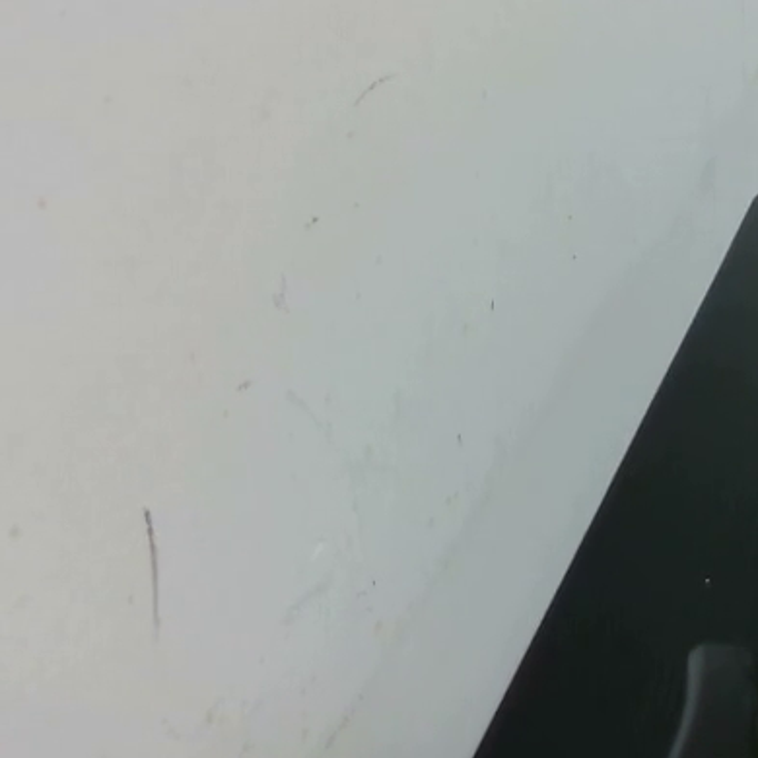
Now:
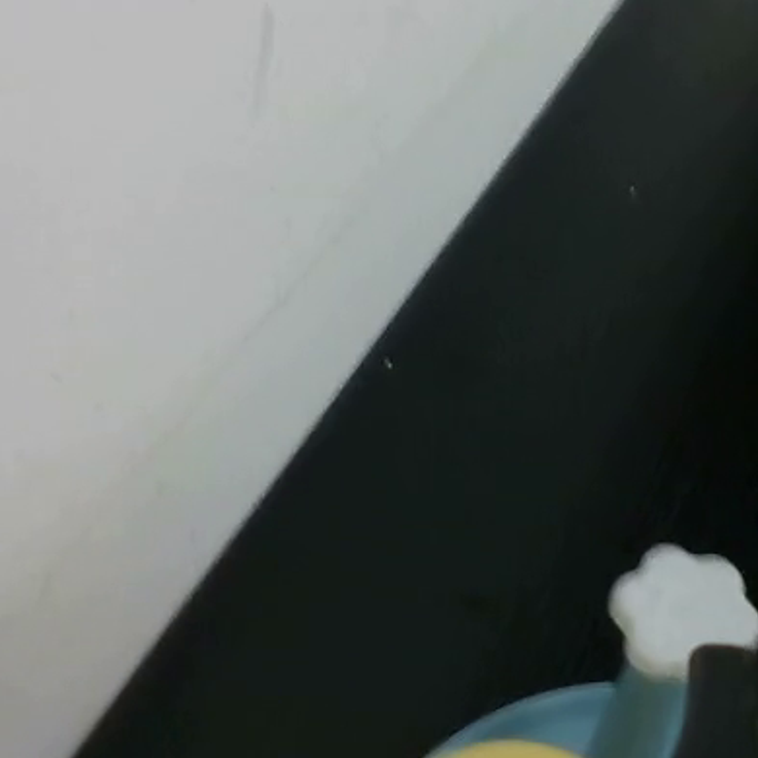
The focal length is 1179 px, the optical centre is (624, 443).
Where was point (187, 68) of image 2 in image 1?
[7, 597]
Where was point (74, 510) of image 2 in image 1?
out of view
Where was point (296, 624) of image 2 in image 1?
out of view
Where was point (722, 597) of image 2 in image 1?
out of view
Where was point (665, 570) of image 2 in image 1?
out of view
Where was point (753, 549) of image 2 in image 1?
out of view
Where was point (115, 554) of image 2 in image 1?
out of view
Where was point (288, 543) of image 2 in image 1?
out of view
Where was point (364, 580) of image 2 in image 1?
out of view
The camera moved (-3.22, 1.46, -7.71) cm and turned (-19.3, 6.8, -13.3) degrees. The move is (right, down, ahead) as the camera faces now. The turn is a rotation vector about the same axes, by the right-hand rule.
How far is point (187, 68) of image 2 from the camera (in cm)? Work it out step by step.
Match in image 1: (7, 597)
Lens distortion: small
Without the rotation = (7, 597) rotated by (19.3, -6.8, 13.3) degrees = (-183, 12)
Shift in x = -183 - 187 = -370 px
Pixels from centre = -183 - 624 = -807 px
Depth = (focal length * move right - pixels from centre * move ahead) / shift = (1179 * (-3.22) - (-807) * (-7.71)) / (-370) = (-3796.38 - 6221.97) / (-370) = -10018.35 / (-370) = 27.1 cm
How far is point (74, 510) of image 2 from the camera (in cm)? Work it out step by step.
Match in image 1: out of view, so can't triangulate
Estimated depth ~ 30.0 cm
